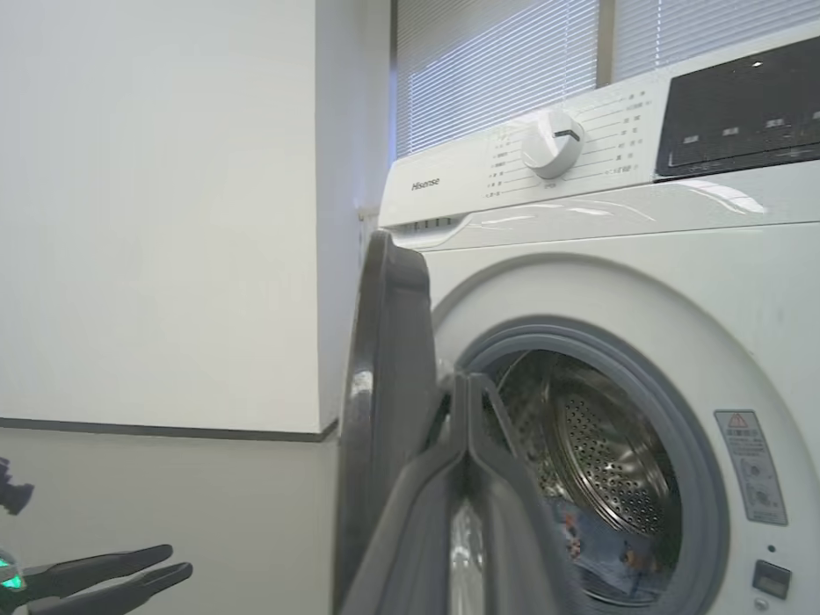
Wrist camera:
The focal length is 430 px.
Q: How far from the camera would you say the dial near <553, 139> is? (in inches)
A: approximately 13.1 in
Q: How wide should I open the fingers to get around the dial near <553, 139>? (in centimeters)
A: approximately 4.6 cm
